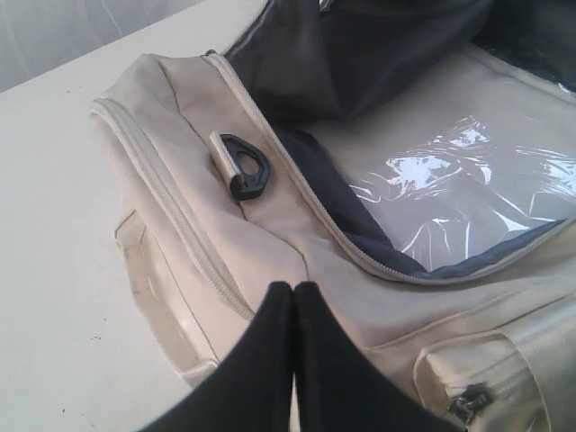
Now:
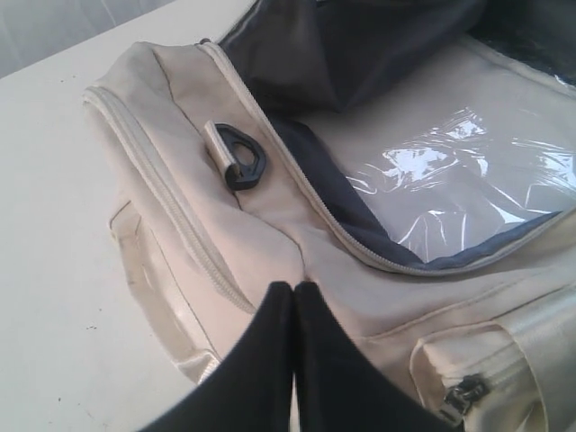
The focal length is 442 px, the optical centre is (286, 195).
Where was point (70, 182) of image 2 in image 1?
[77, 191]
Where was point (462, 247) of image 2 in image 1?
[466, 256]
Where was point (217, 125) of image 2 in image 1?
[222, 135]
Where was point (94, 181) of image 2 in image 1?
[100, 190]
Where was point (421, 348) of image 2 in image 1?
[425, 358]
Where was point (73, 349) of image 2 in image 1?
[79, 358]
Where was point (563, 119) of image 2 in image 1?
[567, 127]
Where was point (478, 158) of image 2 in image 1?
[481, 166]
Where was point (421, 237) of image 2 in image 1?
[425, 245]
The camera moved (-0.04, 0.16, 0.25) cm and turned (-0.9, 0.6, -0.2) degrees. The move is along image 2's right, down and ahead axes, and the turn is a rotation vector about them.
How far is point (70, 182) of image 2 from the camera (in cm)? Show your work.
Match in image 1: (77, 191)
Lens distortion: small
Without the rotation = (77, 191) rotated by (0.9, -0.6, 0.2) degrees = (71, 183)
Parallax in x = 71 − 70 = 1 px, too small to triangulate
Depth ≈ 47.0 cm
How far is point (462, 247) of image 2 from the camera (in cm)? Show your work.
Match in image 1: (466, 256)
Lens distortion: small
Without the rotation = (466, 256) rotated by (0.9, -0.6, 0.2) degrees = (460, 249)
Parallax in x = 460 − 462 = -2 px, too small to triangulate
Depth ≈ 32.8 cm
